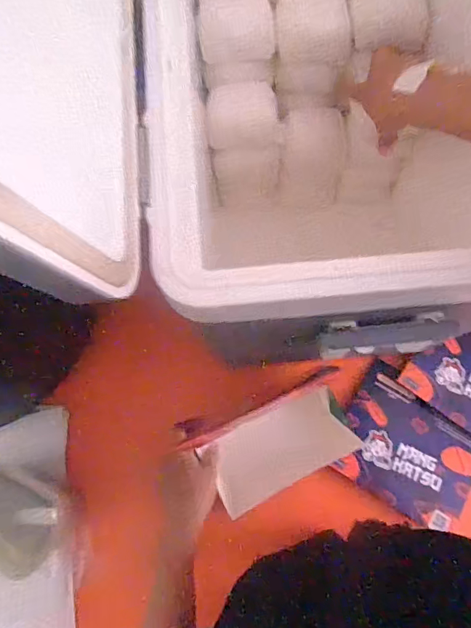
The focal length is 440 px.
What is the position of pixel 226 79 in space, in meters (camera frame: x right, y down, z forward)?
(-0.009, -0.260, 0.486)

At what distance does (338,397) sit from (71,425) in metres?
0.352

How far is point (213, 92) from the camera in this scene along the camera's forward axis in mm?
491

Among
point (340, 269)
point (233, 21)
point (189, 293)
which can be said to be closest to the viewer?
point (189, 293)

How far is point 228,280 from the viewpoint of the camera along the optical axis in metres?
0.292

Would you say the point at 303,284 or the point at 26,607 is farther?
the point at 26,607

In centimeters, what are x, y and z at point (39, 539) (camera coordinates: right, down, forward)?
(-23.3, 26.9, 53.9)

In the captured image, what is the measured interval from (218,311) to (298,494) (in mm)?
339

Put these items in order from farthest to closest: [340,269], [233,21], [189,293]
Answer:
[233,21] > [340,269] > [189,293]

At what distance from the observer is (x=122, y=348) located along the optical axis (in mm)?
617

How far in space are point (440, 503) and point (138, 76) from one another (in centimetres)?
55.8

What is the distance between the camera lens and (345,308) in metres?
0.317

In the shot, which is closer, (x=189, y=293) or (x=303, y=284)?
(x=189, y=293)

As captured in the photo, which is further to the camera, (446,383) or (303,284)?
(446,383)

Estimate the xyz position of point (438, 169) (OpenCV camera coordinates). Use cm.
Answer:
(24.5, -17.6, 52.1)

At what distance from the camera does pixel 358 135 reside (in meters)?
0.528

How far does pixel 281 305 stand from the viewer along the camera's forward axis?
0.310m

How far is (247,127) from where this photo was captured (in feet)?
1.712

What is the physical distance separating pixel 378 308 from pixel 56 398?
44.7cm

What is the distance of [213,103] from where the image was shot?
497 mm

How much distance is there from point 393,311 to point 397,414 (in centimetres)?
30.4

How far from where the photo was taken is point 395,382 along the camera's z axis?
0.581m

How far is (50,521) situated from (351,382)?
41.4 centimetres
